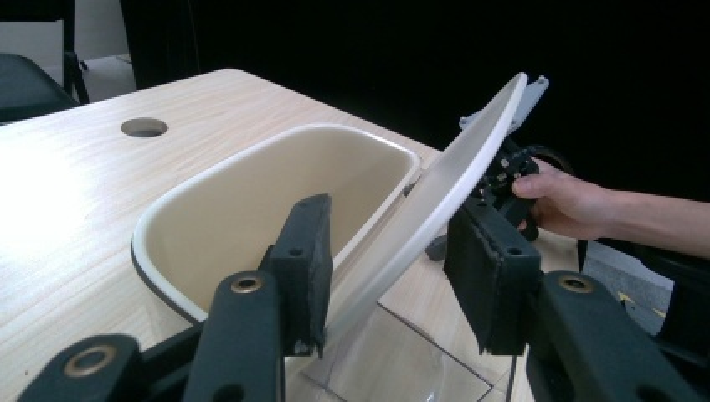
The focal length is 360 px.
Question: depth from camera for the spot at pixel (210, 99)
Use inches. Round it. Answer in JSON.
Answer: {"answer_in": 21}

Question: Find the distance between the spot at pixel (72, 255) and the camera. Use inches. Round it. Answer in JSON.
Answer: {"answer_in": 11}

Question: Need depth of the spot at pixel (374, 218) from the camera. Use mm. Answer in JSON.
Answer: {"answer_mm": 167}

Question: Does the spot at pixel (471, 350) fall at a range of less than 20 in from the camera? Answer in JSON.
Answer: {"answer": true}

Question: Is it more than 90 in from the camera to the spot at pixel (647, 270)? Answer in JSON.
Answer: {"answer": false}

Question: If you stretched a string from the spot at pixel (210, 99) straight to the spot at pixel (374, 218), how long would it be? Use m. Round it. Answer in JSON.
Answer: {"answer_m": 0.46}

